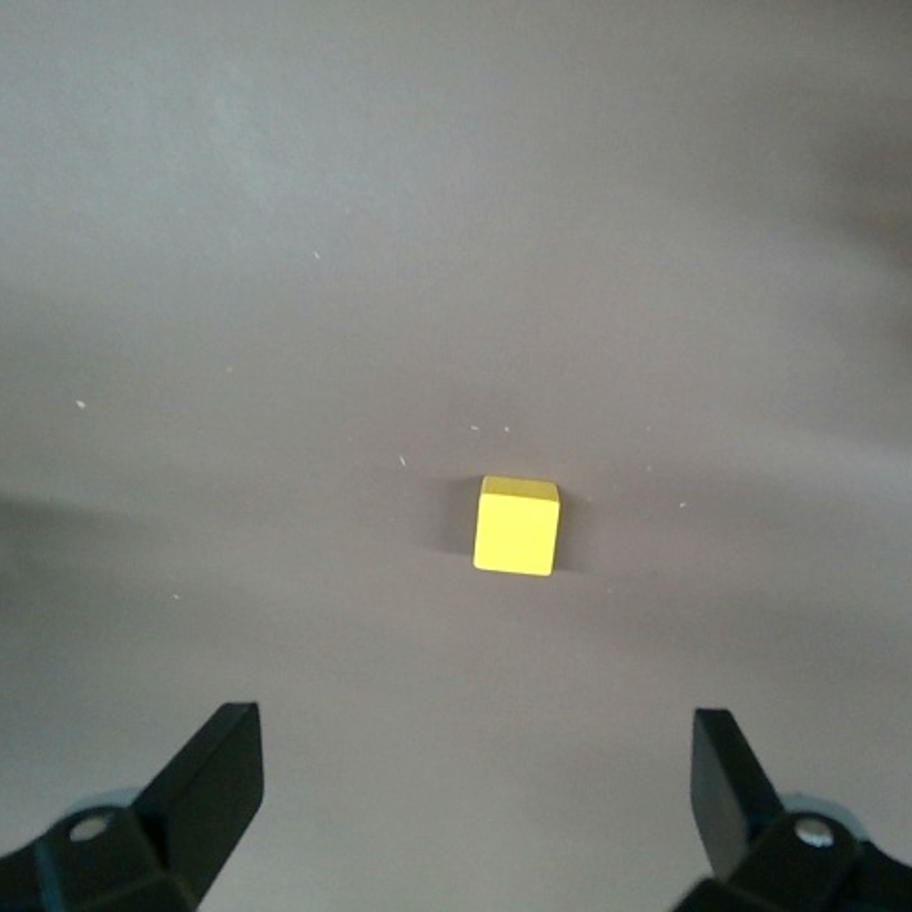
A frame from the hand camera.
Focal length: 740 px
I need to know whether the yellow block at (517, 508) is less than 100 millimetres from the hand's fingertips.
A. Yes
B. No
B. No
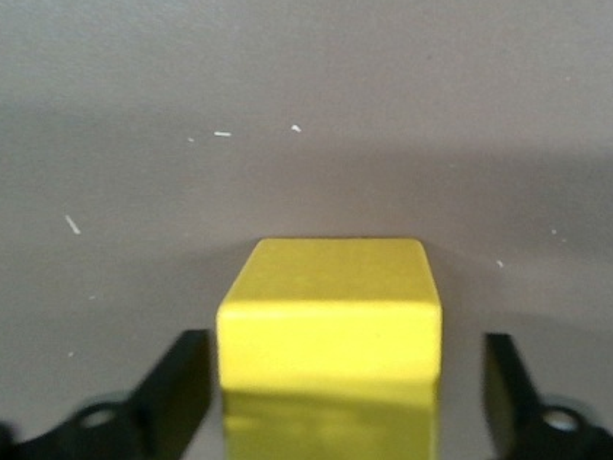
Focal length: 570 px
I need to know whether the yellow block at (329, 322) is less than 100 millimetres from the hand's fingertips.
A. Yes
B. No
A. Yes
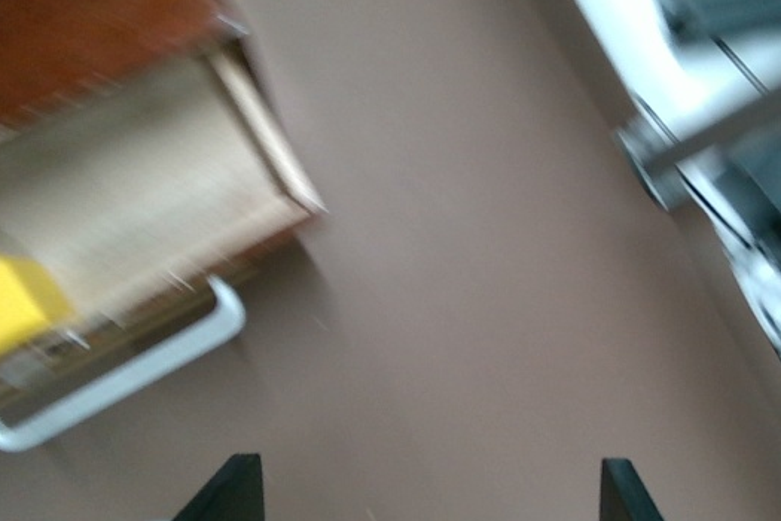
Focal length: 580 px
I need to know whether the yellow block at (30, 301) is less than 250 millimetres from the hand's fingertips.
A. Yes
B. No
B. No
